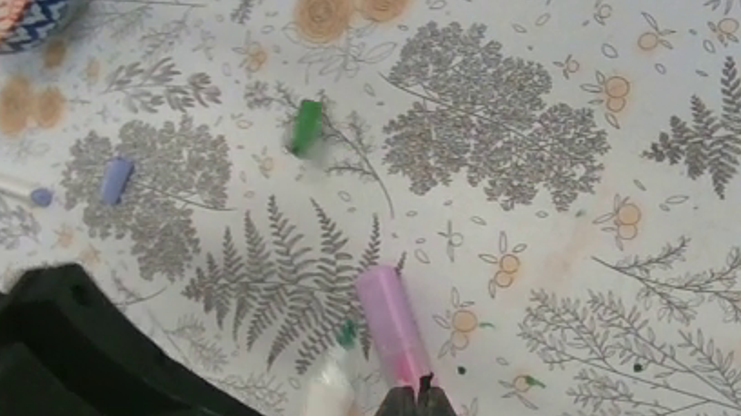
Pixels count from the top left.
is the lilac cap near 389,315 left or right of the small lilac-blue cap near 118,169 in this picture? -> right
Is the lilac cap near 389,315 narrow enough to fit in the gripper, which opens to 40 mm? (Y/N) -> Y
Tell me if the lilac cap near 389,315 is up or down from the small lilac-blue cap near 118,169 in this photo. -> down
